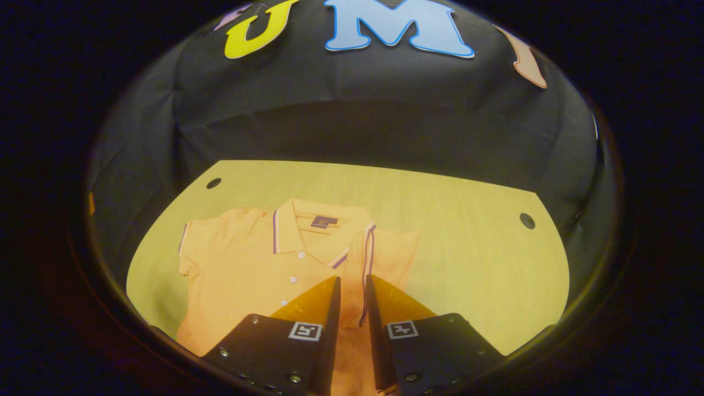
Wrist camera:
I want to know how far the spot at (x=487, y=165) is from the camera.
approximately 37.2 cm
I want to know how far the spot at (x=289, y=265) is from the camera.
approximately 22.9 cm
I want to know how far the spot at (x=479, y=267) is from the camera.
approximately 21.4 cm
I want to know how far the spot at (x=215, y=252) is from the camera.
approximately 22.9 cm
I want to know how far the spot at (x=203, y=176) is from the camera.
approximately 47.7 cm
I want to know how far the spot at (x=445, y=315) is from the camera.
approximately 6.7 cm
